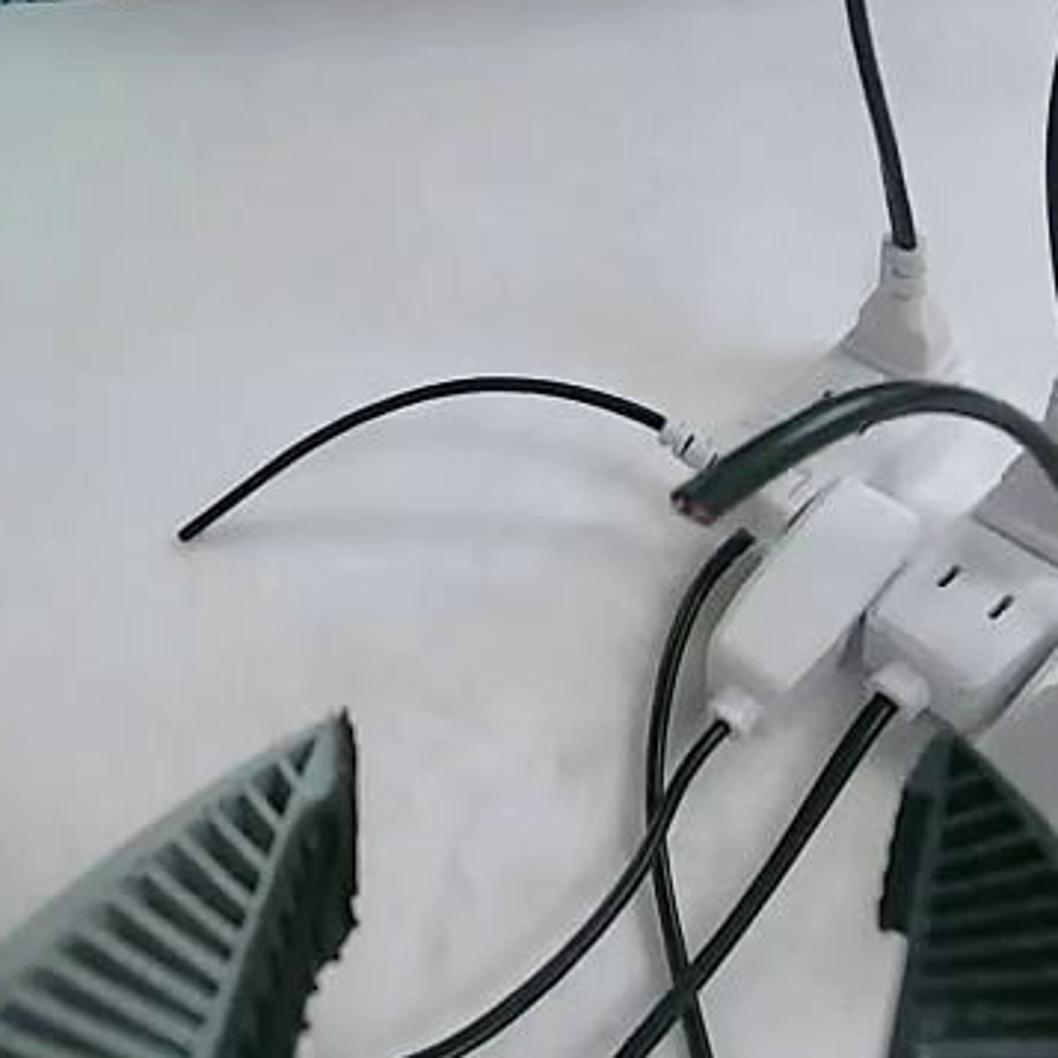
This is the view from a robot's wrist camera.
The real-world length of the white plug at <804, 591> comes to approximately 5.3 cm.
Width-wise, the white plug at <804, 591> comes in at 1.9 cm.
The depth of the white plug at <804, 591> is 24.0 cm.
